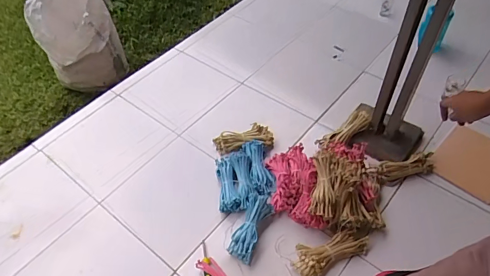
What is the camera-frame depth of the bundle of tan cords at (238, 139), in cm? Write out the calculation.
Edge pixels: (212, 141), (273, 134)
Real span parallel to the image plane: about 23.7 cm
Span in pixels = sqrt((273 - 212)^2 + (141 - 134)^2) = 61 px
Focal length: about 380 px
Depth = focal length * real span / span in pixels = 380 * 23.7 / 61 = 147.6 cm
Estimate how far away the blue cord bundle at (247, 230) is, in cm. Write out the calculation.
Edge pixels: (265, 195), (237, 259)
Real span parallel to the image plane: about 22.7 cm
Span in pixels = sqrt((265 - 237)^2 + (259 - 195)^2) = 70 px
Depth = focal length * real span / span in pixels = 380 * 22.7 / 70 = 123.2 cm
